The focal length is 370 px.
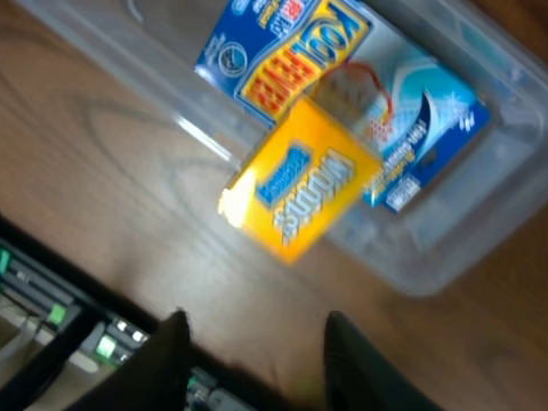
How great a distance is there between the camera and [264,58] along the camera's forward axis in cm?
25.8

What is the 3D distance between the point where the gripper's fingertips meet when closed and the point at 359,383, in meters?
0.035

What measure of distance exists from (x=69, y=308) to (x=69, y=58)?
250mm

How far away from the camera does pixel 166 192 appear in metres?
0.341

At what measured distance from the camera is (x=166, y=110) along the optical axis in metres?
0.314

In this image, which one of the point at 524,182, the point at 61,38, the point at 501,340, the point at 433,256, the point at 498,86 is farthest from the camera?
the point at 501,340

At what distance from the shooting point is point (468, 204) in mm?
238

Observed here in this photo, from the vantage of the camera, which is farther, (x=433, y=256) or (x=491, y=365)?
(x=491, y=365)

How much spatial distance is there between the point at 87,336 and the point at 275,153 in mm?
348

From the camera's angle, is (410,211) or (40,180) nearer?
(410,211)

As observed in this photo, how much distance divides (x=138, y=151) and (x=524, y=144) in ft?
0.957

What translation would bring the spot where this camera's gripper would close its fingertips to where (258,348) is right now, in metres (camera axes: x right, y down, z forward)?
(-0.012, 0.114, 0.289)

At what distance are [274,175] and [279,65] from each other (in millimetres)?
146

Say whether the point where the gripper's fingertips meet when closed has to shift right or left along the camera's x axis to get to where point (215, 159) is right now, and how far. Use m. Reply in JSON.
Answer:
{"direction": "left", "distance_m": 0.047}

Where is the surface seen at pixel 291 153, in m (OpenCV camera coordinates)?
(0.006, -0.019, 0.136)

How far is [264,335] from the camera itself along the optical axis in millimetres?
377

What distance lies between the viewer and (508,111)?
0.257m

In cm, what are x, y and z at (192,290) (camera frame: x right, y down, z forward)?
(-8.3, 8.6, 37.3)

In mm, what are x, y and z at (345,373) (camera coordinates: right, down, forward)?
(14, 33, 74)

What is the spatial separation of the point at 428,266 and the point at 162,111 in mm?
240

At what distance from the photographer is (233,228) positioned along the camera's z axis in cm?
34.2

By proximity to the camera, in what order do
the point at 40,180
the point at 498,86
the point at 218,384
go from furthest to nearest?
the point at 218,384, the point at 40,180, the point at 498,86

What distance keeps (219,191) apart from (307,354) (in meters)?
0.189

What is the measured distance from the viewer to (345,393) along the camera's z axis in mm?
76

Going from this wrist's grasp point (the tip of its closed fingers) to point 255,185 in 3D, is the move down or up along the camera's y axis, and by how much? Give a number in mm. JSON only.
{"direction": "up", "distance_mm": 42}

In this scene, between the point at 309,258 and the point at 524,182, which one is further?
the point at 309,258

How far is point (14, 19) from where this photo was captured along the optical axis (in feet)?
1.012
